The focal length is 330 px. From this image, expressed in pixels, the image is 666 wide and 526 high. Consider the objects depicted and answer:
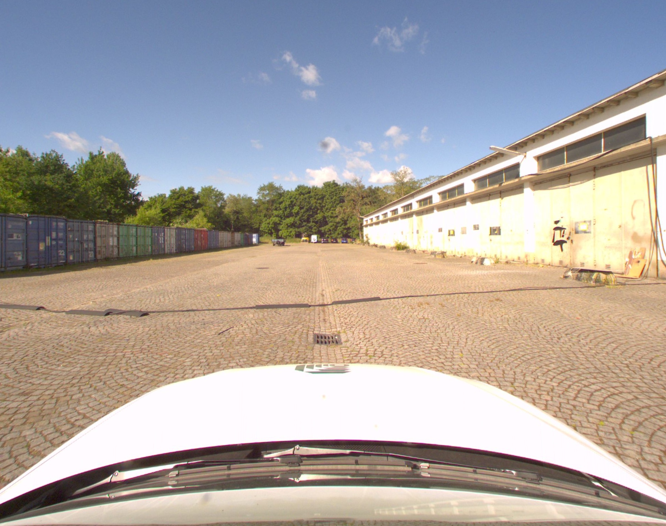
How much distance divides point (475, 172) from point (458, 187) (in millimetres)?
2978

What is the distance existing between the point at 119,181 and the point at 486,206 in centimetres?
5283

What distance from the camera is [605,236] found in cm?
1171

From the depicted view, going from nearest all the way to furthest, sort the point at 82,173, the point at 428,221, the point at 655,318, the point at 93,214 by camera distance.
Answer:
the point at 655,318
the point at 428,221
the point at 93,214
the point at 82,173

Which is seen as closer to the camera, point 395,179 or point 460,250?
point 460,250

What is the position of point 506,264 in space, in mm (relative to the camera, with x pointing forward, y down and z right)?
(15316, 44, 7728)

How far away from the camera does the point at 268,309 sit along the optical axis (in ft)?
23.4

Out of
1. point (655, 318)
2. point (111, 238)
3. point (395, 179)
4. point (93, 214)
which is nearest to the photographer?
point (655, 318)

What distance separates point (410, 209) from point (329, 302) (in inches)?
1161

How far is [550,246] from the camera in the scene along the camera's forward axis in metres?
14.4

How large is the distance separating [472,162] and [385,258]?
7.81 m

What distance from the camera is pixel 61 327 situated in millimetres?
5635

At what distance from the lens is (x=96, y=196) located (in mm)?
42061

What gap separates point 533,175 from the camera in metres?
14.5

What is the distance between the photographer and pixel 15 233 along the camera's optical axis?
47.0ft

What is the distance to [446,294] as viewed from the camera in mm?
8525

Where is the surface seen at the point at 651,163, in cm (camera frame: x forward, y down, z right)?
(996, -288, 927)

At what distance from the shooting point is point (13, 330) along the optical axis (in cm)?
570

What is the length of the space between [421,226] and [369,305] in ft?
84.8

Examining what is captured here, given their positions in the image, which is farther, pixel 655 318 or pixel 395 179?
pixel 395 179

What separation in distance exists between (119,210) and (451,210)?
165 ft

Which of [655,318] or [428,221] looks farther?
[428,221]

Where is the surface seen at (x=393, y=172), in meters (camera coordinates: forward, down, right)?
(74.18, -20.21, 13.44)
